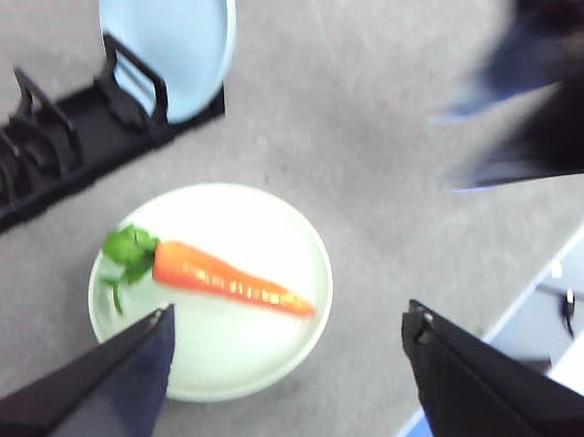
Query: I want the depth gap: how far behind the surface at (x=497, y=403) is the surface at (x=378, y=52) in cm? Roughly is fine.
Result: 57
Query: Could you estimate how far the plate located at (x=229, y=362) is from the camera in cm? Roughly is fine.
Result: 40
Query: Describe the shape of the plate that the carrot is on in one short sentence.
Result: The plate is round.
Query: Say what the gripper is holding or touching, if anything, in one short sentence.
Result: The gripper isn't holding or touching anything.
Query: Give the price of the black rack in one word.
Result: Unknown
